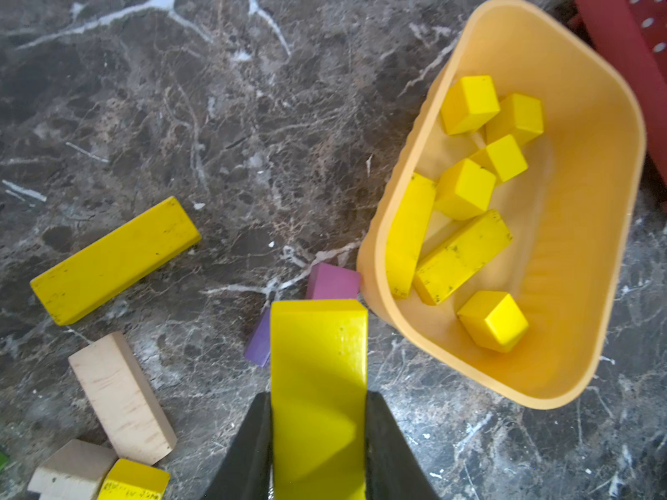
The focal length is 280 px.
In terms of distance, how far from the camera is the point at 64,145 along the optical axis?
0.17 m

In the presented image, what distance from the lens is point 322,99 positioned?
0.754ft

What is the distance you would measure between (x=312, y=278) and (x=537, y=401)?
14.9cm

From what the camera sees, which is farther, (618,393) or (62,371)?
(618,393)

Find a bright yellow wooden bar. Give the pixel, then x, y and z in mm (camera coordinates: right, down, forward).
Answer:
(319, 346), at (-4, 27, 84)

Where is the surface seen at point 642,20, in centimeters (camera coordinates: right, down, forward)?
(28.3, -19.9, 27.5)

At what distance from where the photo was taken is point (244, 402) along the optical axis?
185 millimetres

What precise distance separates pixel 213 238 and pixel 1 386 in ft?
0.47

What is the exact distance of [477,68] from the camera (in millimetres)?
246

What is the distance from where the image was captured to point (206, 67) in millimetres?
207

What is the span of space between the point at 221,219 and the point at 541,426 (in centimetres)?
30.6

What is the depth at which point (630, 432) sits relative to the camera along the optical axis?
0.27 m

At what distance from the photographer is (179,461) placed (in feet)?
0.56

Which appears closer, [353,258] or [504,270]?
[353,258]

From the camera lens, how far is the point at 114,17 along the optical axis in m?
0.19

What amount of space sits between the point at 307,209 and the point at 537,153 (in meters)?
0.23

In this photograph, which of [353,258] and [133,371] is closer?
[133,371]

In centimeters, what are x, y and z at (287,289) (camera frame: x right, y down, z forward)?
(-3.4, 2.7, 20.3)
